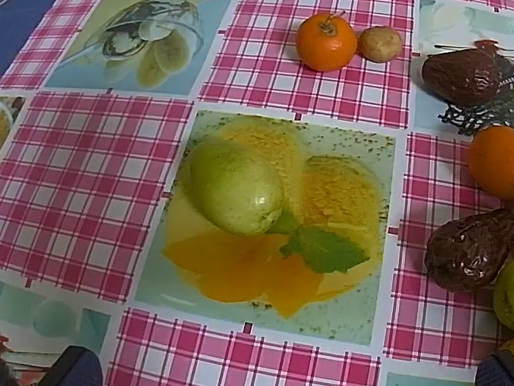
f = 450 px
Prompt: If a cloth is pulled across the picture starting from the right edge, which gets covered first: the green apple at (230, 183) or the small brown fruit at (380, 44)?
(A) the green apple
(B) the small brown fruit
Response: B

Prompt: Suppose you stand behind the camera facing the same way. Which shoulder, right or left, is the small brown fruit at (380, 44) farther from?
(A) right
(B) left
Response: B

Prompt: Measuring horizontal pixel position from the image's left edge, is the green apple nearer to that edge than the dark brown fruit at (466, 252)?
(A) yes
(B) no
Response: A

